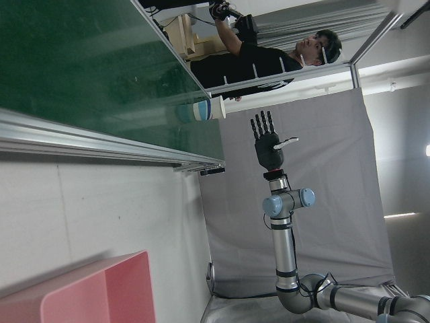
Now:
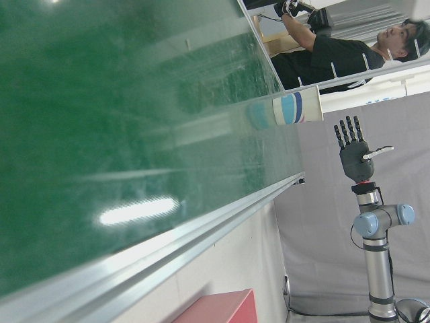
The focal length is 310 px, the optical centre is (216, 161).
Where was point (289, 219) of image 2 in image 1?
[215, 209]
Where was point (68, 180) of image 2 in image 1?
out of view
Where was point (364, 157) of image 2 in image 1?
[274, 148]
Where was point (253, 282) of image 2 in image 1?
[168, 260]
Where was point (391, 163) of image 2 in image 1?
[303, 155]
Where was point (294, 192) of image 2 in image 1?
[218, 182]
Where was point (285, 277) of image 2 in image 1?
[210, 264]
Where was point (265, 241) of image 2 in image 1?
[186, 226]
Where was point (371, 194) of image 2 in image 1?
[281, 181]
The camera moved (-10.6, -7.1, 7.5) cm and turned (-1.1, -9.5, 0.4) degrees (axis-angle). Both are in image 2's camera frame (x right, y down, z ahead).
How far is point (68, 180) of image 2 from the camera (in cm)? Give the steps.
In image 1: out of view, so can't triangulate
Estimated depth ~ 8.8 cm
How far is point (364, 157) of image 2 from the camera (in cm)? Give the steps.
In image 1: (274, 148)
Lens distortion: small
Corrected for the turn = (274, 148) rotated by (1.1, 9.5, -0.4) degrees = (329, 141)
Shift in x = 329 - 364 = -35 px
Pixels from centre = 329 - 216 = 113 px
Depth = (focal length * move right - pixels from centre * move ahead) / shift = (310 * (-10.6) - 113 * 7.5) / (-35) = (-3286 - 847.5) / (-35) = -4133.5 / (-35) = 118.1 cm
